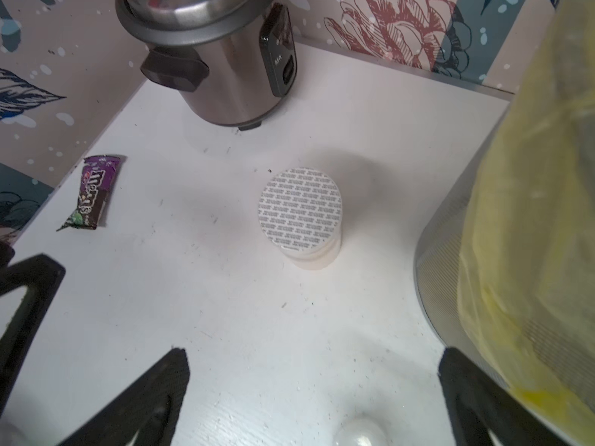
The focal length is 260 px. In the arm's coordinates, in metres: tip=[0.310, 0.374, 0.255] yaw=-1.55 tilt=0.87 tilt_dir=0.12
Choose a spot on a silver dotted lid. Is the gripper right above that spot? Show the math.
Silver dotted lid: pixel (299, 209)
Going straight down, the gripper lands at: (337, 341)
Error right in the picture ≈ -0.030 m
Error up in the picture ≈ 0.111 m
Picture right, in the arm's axes = (cos(yaw), sin(yaw)) = (cos(-1.55), sin(-1.55)) = (0.021, -1.000)
Picture up, in the arm's axes = (-sin(yaw), cos(yaw)) = (1.000, 0.021)
Move = error right * picture right + error up * picture up = -0.030 * (0.021, -1.000) + 0.111 * (1.000, 0.021) = (0.110, 0.032) m
Target = tip + move = (0.310, 0.374) + (0.110, 0.032) = (0.420, 0.406) m
Length of the move = sqrt(0.110^2 + 0.032^2) = 0.115 m
Lined up (within 0.02 m)? 0.115 >= 0.02, so no
